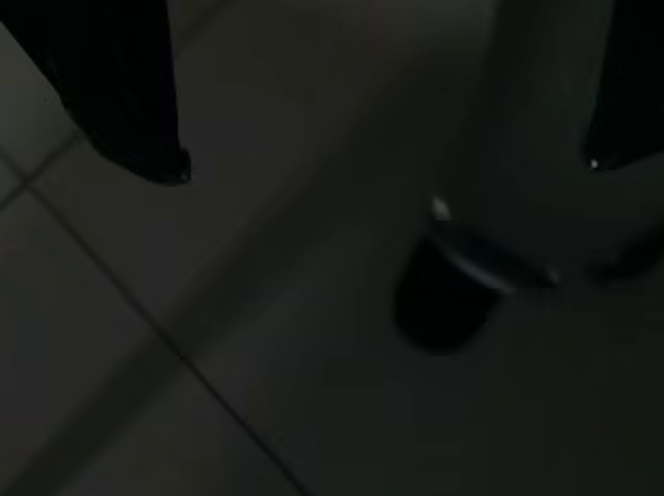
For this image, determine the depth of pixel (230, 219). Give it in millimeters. 649 mm
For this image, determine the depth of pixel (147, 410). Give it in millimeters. 632 mm
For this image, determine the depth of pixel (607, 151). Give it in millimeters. 105 mm
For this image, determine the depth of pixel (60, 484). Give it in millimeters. 629 mm
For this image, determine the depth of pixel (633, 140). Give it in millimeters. 101 mm
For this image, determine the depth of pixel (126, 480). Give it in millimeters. 625 mm
